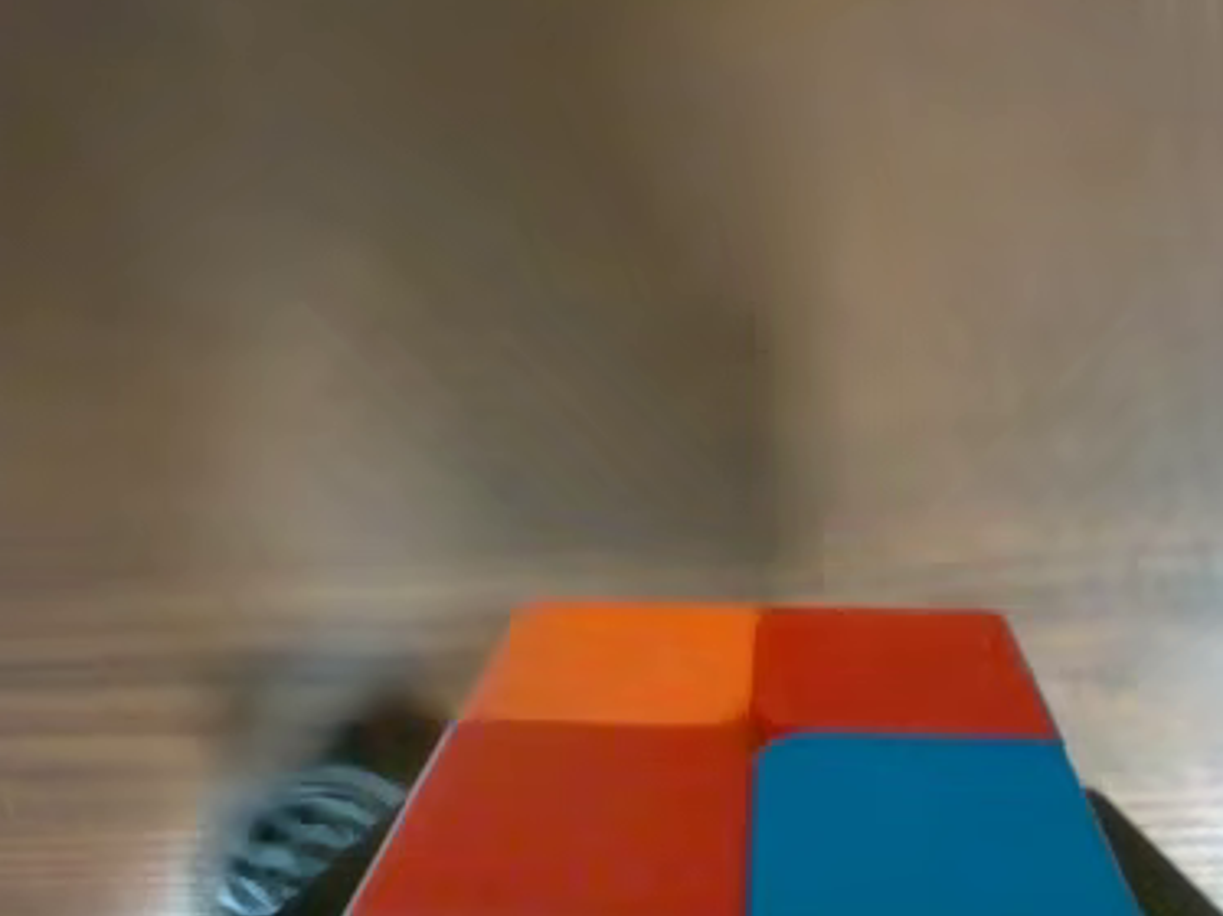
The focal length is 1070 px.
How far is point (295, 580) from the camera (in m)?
0.19
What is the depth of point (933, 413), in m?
0.16
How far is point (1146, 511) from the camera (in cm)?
15.3
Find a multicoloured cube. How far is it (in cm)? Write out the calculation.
Position in the image: (743, 852)
Edge pixels: (394, 830), (1100, 830)
Size in the image = 1100 − 394 = 706 px
Actual size ≈ 5.0 cm
Distance from the camera = focal length × actual size ÷ size in the image = 1070 × 5.0 ÷ 706 = 7.6 cm
